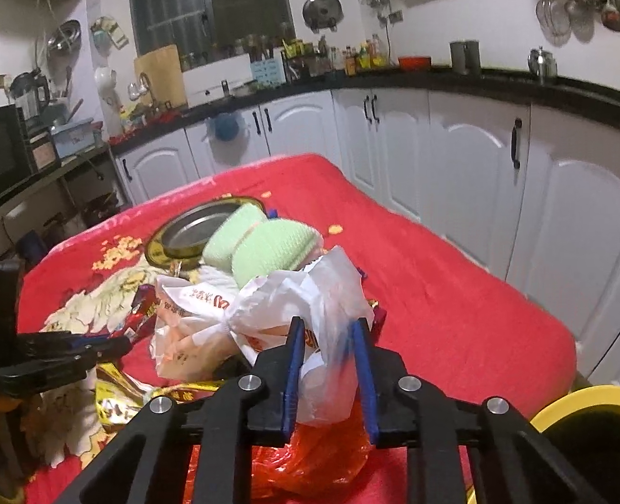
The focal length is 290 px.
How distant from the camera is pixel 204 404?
2.84 inches

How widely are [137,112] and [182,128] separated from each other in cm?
52.4

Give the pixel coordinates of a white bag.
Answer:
(282, 309)

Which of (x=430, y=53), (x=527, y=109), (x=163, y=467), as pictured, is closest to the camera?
(x=163, y=467)

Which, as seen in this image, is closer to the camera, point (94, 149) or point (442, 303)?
point (442, 303)

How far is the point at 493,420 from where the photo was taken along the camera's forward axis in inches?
2.15

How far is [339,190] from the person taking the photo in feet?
1.494

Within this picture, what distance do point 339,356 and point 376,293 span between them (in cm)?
15.8

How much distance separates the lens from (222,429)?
58 millimetres

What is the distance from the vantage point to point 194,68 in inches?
64.67

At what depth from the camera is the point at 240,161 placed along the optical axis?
1.521m

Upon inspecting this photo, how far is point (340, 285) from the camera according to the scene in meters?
0.129

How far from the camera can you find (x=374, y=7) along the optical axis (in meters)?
1.483

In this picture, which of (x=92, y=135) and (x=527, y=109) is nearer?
(x=527, y=109)

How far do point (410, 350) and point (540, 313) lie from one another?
0.443 ft

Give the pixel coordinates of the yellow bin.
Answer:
[618,457]

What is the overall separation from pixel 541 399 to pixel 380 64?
6.228 feet

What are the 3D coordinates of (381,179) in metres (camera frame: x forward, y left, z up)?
(1.331, -0.336, 0.345)

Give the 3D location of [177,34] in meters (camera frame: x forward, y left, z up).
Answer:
(1.552, 1.012, 1.597)
